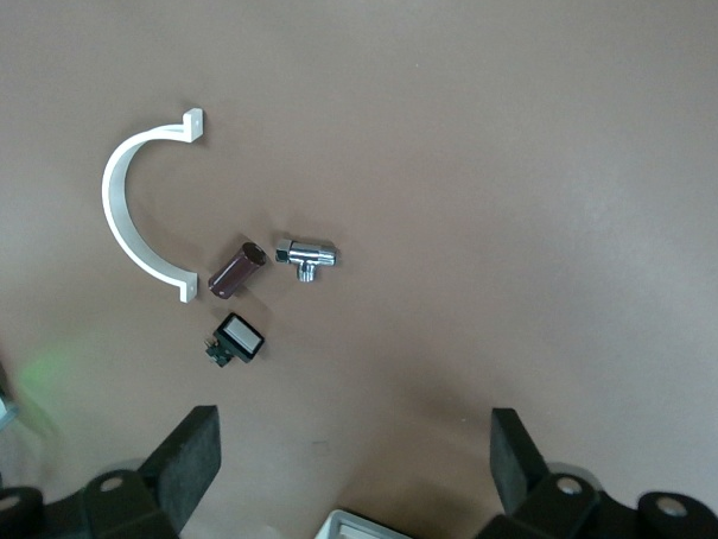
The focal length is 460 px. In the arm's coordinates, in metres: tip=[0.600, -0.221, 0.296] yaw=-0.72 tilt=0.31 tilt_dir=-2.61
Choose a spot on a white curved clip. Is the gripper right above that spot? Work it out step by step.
White curved clip: at (188, 132)
Where the gripper would land: (402, 205)
Error right in the image ≈ -0.192 m
Error up in the image ≈ 0.074 m
Image right, in the arm's axes = (cos(yaw), sin(yaw)) = (cos(-0.72), sin(-0.72)) = (0.752, -0.659)
Image up, in the arm's axes = (-sin(yaw), cos(yaw)) = (0.659, 0.752)
Move = error right · image right + error up · image up = -0.192 · (0.752, -0.659) + 0.074 · (0.659, 0.752) = (-0.096, 0.182) m
New position = tip + move = (0.600, -0.221) + (-0.096, 0.182) = (0.504, -0.039) m
Distance to move = √((-0.096)² + 0.182²) = 0.206 m
Lined up (within 0.02 m)? 0.206 ≥ 0.02, so no
